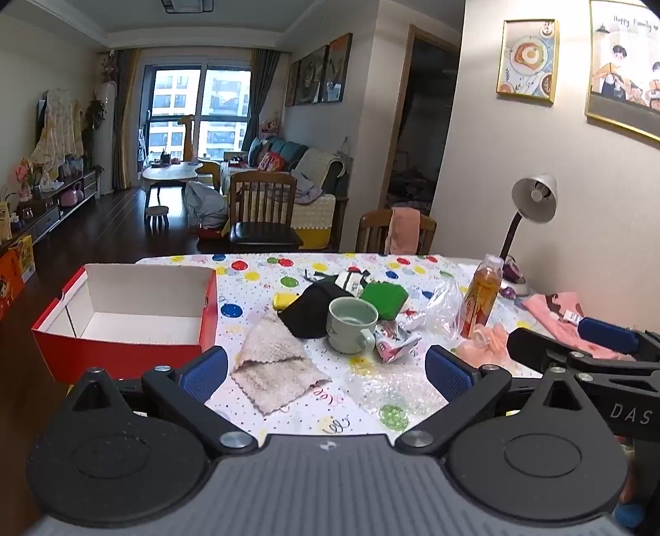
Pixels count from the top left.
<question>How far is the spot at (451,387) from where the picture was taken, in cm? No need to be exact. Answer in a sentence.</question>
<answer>In this image, the depth of the spot at (451,387) is roughly 11 cm.</answer>
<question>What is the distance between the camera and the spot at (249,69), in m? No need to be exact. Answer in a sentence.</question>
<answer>The spot at (249,69) sits 3.95 m from the camera.</answer>
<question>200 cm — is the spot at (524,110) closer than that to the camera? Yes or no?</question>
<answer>yes</answer>
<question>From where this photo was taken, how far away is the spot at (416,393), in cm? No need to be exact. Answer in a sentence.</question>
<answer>The range from the camera to the spot at (416,393) is 45 cm.</answer>
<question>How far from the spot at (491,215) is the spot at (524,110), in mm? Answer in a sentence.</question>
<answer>The real-world distance between the spot at (524,110) and the spot at (491,215) is approximately 469 mm.</answer>
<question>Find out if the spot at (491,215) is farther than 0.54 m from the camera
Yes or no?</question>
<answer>yes</answer>
